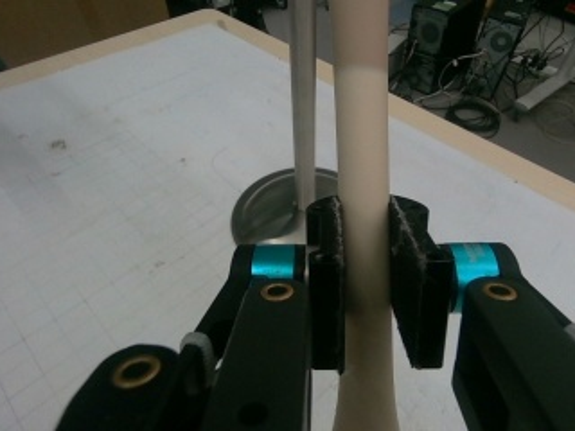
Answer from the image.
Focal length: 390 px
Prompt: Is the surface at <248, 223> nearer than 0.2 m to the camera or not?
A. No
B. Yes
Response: A

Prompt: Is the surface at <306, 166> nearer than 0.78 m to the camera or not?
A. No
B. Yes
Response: B

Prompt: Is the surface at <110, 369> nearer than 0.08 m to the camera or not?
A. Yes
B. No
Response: A

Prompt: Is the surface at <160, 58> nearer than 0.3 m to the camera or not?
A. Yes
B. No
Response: B

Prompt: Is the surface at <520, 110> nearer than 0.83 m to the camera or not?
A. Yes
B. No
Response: B

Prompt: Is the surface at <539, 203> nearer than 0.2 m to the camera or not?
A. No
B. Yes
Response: A

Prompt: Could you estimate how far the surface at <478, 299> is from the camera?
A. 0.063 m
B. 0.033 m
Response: A

